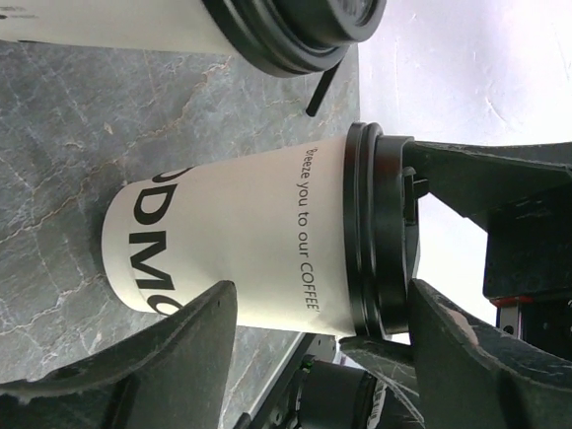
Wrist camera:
In the approach direction, what's the distance between the fingertips and the white cup seen at x=247, y=221?
a: 4.0 centimetres b: 0.9 centimetres c: 1.9 centimetres
Answer:
c
Where does the white cup seen at x=247, y=221 sit, left or right, with respect to the gripper?
a: left b: right
Answer:
a
how much distance between gripper fingers and the round black lid seen at x=291, y=35
a: 5.8 centimetres b: 8.9 centimetres
Answer:
b
